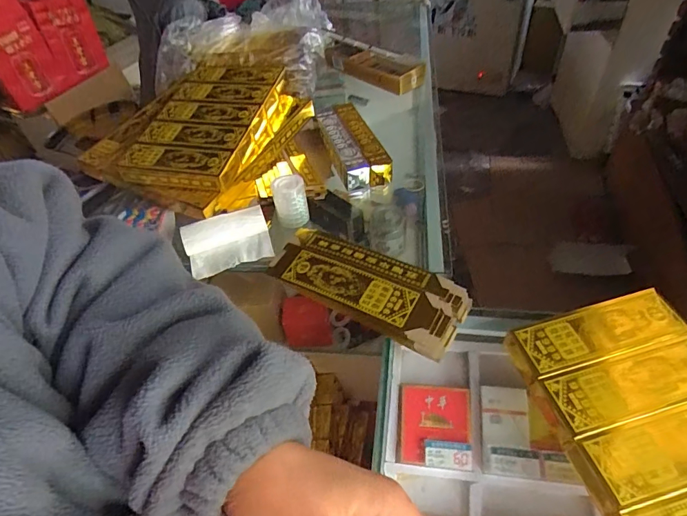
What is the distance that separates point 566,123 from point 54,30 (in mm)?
2220

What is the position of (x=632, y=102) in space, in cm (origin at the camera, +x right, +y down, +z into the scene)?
(104.4, -56.3, 152.8)

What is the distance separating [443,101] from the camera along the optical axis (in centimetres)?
214.7

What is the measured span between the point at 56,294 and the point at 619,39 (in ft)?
5.983

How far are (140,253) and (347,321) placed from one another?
52.8 centimetres

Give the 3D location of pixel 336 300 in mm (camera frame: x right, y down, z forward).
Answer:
(-9, 54, 533)

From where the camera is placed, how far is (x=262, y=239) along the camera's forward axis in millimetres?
649

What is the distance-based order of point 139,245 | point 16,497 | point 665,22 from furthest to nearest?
point 665,22
point 139,245
point 16,497

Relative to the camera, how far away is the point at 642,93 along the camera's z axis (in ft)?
4.878

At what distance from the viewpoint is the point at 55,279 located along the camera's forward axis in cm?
25.7

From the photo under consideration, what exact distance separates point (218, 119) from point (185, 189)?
14.1 cm

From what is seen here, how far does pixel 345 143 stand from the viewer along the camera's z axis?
0.754 metres

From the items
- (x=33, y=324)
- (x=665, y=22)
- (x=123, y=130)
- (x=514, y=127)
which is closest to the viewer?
(x=33, y=324)

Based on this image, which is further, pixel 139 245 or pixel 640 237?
pixel 640 237

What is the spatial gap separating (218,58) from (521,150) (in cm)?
166.7

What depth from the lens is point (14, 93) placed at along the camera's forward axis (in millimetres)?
1834

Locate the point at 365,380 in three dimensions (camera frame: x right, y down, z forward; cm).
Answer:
(4.3, 23.4, 80.8)

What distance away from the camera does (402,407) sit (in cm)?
51.2

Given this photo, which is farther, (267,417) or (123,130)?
(123,130)

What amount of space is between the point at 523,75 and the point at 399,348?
6.670 feet

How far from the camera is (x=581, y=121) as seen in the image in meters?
1.720

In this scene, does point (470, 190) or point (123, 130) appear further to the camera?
point (470, 190)

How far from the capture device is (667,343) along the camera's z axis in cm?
44.9
